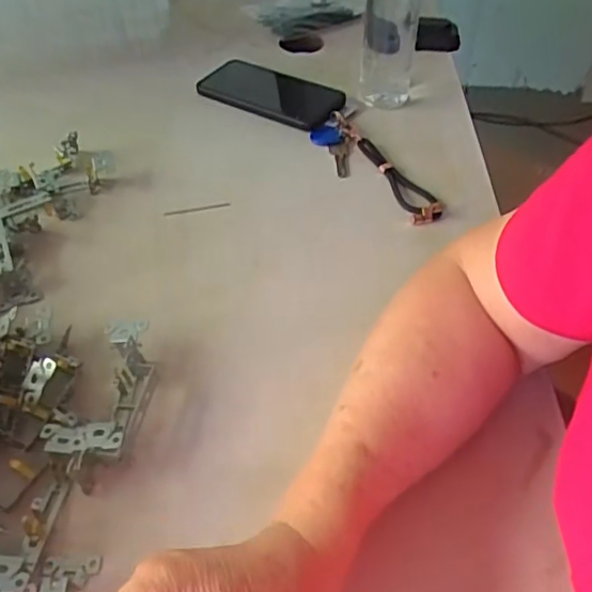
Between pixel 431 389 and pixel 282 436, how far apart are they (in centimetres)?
10.7

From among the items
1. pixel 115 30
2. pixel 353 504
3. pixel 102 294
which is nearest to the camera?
pixel 353 504

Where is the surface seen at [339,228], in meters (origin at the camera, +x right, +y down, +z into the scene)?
(0.040, -0.062, 0.558)

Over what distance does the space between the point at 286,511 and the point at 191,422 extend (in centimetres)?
12.2

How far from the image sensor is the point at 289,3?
0.892 m

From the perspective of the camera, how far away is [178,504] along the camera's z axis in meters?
0.382

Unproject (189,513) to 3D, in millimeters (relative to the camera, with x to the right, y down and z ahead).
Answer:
(-66, 136, 379)

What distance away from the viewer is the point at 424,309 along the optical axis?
38.5 centimetres

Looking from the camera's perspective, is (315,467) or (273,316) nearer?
(315,467)

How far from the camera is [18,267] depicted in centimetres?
49.2

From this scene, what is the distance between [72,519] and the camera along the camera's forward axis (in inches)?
14.77

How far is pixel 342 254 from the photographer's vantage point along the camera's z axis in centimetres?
53.9

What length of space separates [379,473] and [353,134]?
0.421 m

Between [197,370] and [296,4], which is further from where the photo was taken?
[296,4]

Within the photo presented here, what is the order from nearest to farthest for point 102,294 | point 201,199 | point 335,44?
point 102,294 → point 201,199 → point 335,44

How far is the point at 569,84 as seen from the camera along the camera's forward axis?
7.550 feet

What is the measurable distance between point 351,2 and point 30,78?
1.492 feet

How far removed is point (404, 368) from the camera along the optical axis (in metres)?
0.361

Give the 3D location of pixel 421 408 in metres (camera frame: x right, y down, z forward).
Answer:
(0.073, 0.065, 0.351)

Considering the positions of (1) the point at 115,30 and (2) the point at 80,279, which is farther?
(1) the point at 115,30

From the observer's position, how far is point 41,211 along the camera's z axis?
558mm

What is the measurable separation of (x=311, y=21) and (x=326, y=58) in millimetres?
80

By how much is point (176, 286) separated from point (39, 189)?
17.7 centimetres
